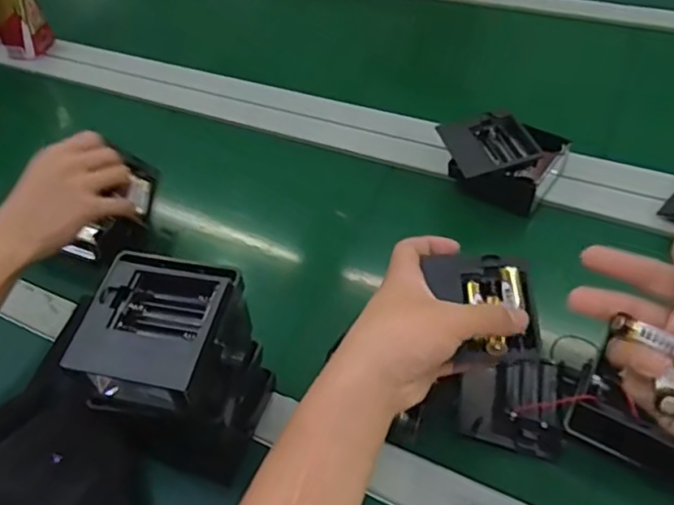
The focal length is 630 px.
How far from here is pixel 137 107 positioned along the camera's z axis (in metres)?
0.92

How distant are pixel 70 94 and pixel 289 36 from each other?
515 millimetres

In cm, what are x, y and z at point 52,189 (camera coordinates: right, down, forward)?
(-23.7, -5.2, 49.9)

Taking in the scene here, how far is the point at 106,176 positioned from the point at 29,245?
0.309ft

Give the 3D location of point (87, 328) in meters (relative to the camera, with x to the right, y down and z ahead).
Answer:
(-0.161, 0.049, 0.395)

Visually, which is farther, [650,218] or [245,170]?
[245,170]

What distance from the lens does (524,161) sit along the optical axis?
2.061 ft

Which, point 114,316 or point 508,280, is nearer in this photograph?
point 114,316

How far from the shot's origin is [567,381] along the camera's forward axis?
1.712ft

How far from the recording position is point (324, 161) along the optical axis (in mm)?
1007

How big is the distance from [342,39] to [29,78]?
2.099 ft

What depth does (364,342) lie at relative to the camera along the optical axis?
406mm

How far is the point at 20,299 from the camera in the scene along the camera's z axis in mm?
604

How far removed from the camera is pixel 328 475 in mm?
375

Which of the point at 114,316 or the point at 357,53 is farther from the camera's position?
the point at 357,53

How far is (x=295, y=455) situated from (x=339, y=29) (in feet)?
3.36

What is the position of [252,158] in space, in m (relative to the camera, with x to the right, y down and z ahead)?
(-0.139, -0.153, 1.008)

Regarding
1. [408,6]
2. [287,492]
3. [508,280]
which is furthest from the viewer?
[408,6]

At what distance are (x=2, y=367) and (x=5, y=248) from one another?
0.14 m

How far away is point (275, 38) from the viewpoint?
1.24 m

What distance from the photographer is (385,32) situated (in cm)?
123.6

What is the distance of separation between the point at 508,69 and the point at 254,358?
0.96 m

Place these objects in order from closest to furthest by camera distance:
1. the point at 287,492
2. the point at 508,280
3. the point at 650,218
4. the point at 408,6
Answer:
the point at 287,492 < the point at 508,280 < the point at 650,218 < the point at 408,6
